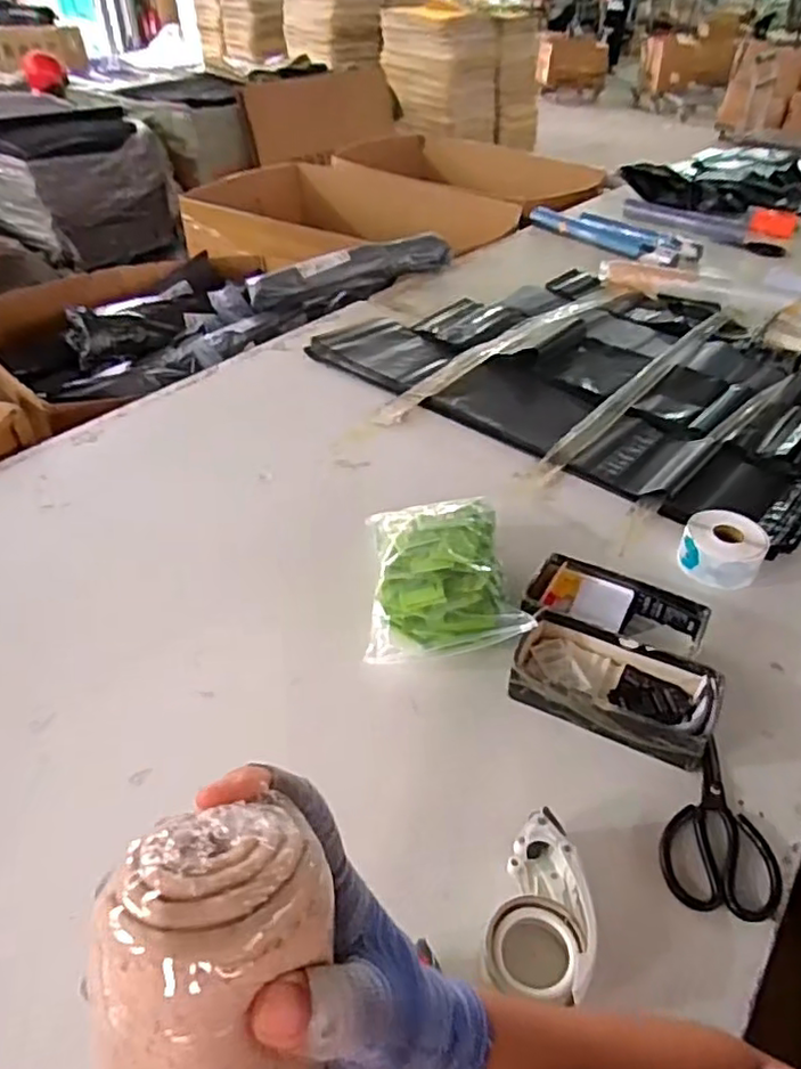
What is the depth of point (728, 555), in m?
0.924
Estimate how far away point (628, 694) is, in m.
0.759
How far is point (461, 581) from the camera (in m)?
0.851
